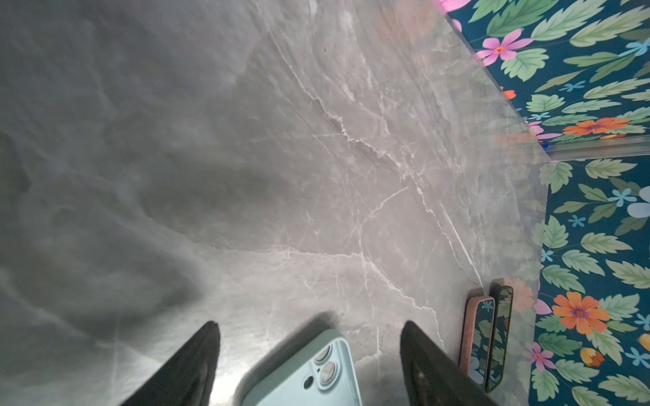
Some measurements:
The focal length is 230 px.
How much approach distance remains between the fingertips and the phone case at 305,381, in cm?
2.3 centimetres forward.

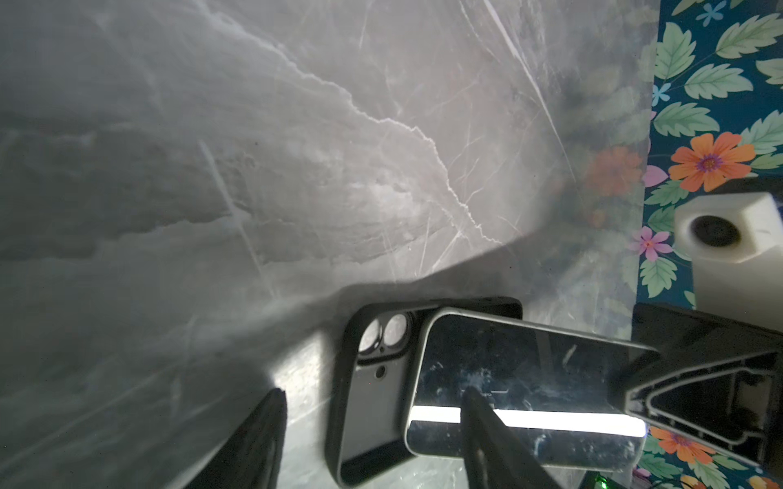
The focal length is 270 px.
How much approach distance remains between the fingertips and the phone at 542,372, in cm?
4.5 centimetres forward.

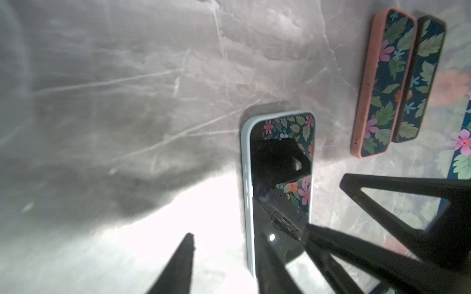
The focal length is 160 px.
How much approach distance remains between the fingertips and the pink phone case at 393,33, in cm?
14.4 centimetres forward.

